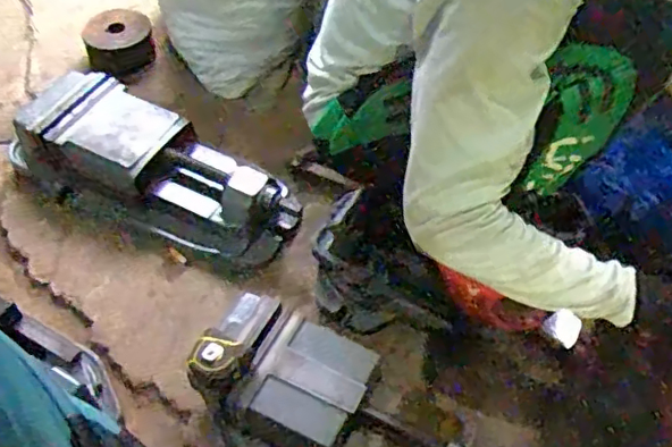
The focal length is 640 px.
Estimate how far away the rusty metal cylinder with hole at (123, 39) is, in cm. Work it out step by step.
Edge pixels: (83, 42), (154, 42)
Real size ≈ 17.6 cm
Size in pixels = 154 - 83 = 71 px
Depth = focal length * real size / size in pixels = 640 * 17.6 / 71 = 158.6 cm
